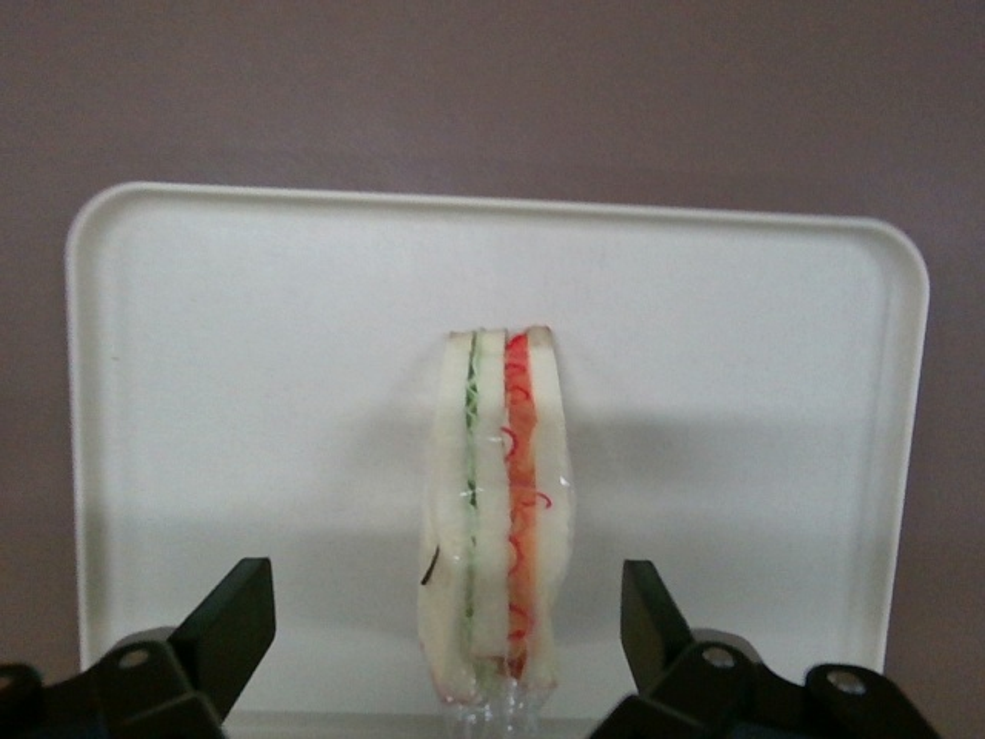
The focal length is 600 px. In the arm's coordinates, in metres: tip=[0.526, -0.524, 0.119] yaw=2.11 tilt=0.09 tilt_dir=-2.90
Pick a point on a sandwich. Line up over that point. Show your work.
Sandwich: at (497, 525)
Where the gripper would land: (457, 523)
Error right in the picture ≈ 0.013 m
Error up in the picture ≈ -0.001 m
Picture right, in the arm's axes = (cos(yaw), sin(yaw)) = (cos(2.11), sin(2.11)) = (-0.513, 0.858)
Picture up, in the arm's axes = (-sin(yaw), cos(yaw)) = (-0.858, -0.513)
Move = error right × picture right + error up × picture up = 0.013 × (-0.513, 0.858) + (-0.001) × (-0.858, -0.513) = (-0.006, 0.012) m
Goal = tip + move = (0.526, -0.524) + (-0.006, 0.012) = (0.520, -0.512) m
Length of the move = √((-0.006)² + 0.012²) = 0.013 m
Lined up before the move (within 0.02 m)? 0.013 < 0.02, so yes
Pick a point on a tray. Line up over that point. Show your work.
Tray: at (231, 339)
Where the gripper would land: (457, 523)
Error right in the picture ≈ -0.104 m
Error up in the picture ≈ 0.062 m
Picture right, in the arm's axes = (cos(yaw), sin(yaw)) = (cos(2.11), sin(2.11)) = (-0.513, 0.858)
Picture up, in the arm's axes = (-sin(yaw), cos(yaw)) = (-0.858, -0.513)
Move = error right × picture right + error up × picture up = -0.104 × (-0.513, 0.858) + 0.062 × (-0.858, -0.513) = (0.000, -0.121) m
Goal = tip + move = (0.526, -0.524) + (0.000, -0.121) = (0.526, -0.645) m
Length of the move = √(0.000² + (-0.121)²) = 0.121 m
Lined up before the move (within 0.02 m)? 0.121 ≥ 0.02, so no
